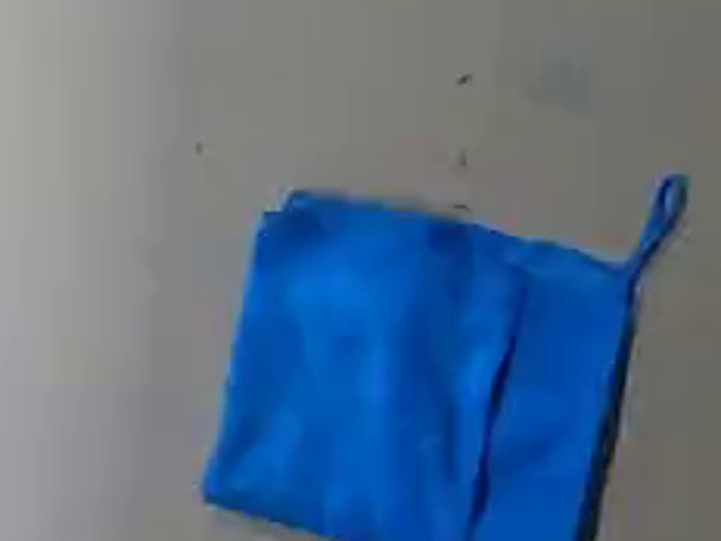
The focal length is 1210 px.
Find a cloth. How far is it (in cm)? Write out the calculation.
Position in the image: (427, 365)
Endpoints: (244, 305), (621, 385)
Apparent size = sqrt((621 - 244)^2 + (385 - 305)^2) = 385 px
Real size: about 17.0 cm
Depth = focal length * real size / apparent size = 1210 * 17.0 / 385 = 53.4 cm
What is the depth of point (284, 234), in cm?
53.2
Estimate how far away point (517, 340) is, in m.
0.53
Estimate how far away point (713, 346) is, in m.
0.54
